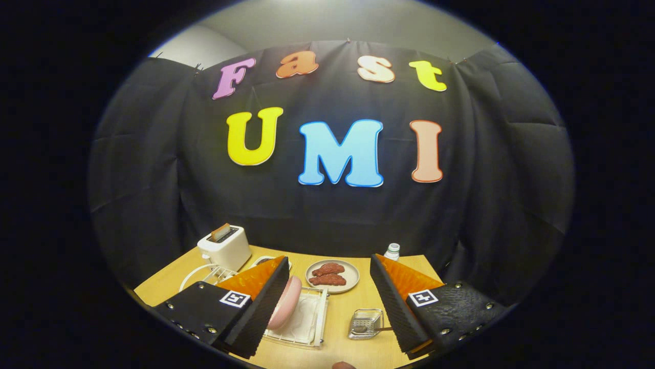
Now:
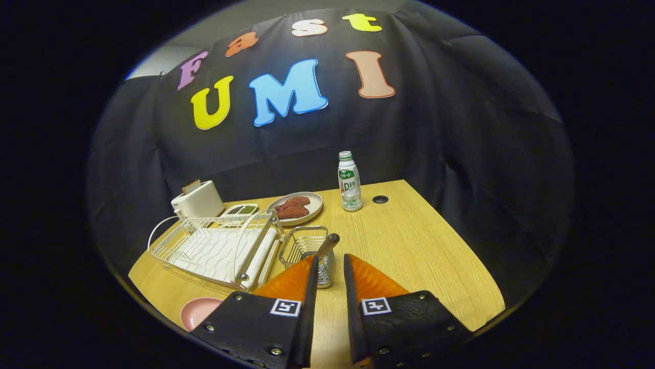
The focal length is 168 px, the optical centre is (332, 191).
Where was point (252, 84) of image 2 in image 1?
[303, 128]
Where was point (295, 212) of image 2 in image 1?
[333, 280]
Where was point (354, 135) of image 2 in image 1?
[396, 216]
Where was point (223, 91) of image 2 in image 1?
[268, 125]
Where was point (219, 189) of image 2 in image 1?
[244, 230]
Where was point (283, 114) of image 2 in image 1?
[334, 180]
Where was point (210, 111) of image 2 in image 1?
[248, 145]
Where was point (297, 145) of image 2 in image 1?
[340, 213]
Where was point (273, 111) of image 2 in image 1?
[323, 173]
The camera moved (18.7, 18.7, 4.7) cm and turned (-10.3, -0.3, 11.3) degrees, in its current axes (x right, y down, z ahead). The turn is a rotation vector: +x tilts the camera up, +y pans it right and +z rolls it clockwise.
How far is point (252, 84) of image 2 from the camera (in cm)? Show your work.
Same point in image 1: (303, 128)
Lens distortion: too large to triangulate
Estimated depth ≈ 53.9 cm
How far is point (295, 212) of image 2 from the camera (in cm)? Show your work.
Same point in image 1: (333, 280)
Lens distortion: too large to triangulate
Estimated depth ≈ 52.1 cm
